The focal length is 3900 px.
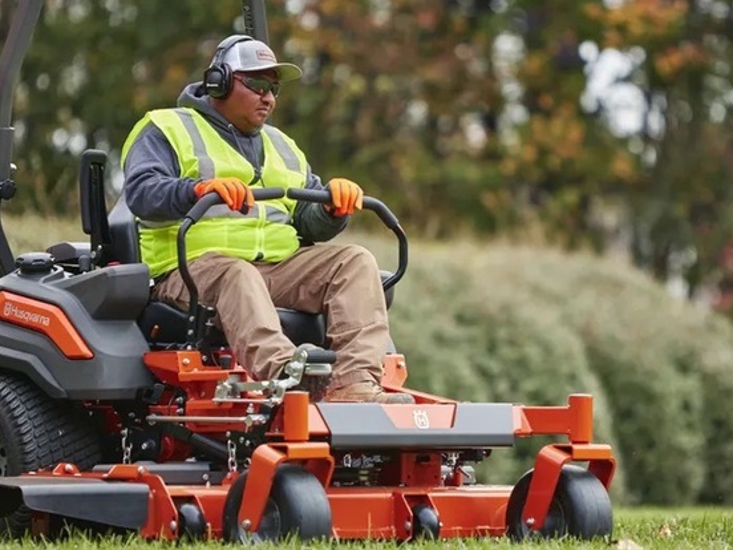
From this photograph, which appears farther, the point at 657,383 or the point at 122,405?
the point at 657,383

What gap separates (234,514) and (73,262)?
302 centimetres

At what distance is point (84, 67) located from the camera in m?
42.6

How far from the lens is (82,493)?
13.5 metres

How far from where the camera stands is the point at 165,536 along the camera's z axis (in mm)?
13475

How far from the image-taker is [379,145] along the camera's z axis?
43593 mm

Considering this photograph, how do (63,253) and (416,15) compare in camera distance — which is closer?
(63,253)

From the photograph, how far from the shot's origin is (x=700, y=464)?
33667mm

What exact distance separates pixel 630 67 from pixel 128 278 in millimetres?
34778

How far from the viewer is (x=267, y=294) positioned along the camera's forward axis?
14.4 m

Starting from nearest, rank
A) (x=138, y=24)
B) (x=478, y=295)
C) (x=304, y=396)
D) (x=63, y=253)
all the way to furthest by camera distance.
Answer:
(x=304, y=396) → (x=63, y=253) → (x=478, y=295) → (x=138, y=24)

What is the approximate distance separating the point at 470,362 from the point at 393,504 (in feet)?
53.7

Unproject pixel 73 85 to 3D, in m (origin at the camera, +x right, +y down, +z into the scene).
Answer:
(-3.22, -2.08, 42.89)

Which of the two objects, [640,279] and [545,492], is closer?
[545,492]

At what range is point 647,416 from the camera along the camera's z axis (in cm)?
3285

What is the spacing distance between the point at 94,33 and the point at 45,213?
12409 millimetres

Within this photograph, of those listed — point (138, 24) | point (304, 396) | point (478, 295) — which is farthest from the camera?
point (138, 24)

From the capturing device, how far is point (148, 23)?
41709mm

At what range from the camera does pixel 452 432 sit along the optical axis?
1396 centimetres

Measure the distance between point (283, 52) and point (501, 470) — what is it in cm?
1464

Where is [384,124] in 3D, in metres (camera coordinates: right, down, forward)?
(0.21, -1.75, 45.16)

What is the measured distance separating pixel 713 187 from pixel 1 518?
3513cm

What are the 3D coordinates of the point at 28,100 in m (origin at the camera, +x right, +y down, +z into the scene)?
(-3.61, -1.87, 41.64)
